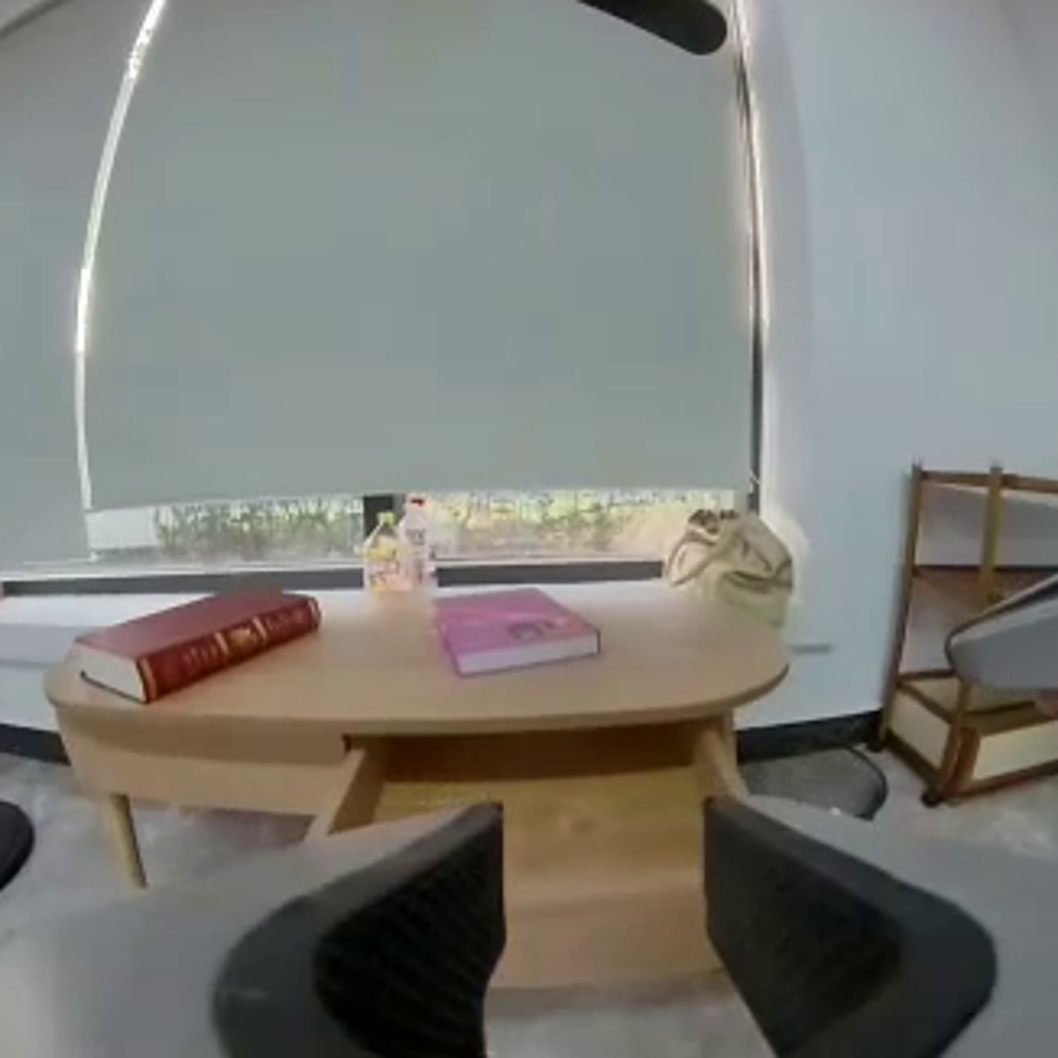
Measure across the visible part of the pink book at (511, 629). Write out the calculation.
Physical span ≈ 17.3 cm
Edges: (438, 638), (586, 620)
Apparent span = √((586 - 438)² + (638 - 620)²) = 149 px
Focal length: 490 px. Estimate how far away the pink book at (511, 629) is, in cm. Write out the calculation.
Depth = focal length × physical span / apparent span = 490 × 17.3 / 149 = 56.9 cm
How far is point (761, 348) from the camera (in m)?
1.122
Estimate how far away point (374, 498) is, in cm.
108.7
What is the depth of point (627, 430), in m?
1.122
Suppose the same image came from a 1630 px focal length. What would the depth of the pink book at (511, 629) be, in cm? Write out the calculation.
Depth = focal length × physical span / apparent span = 1630 × 17.3 / 149 = 189.3 cm
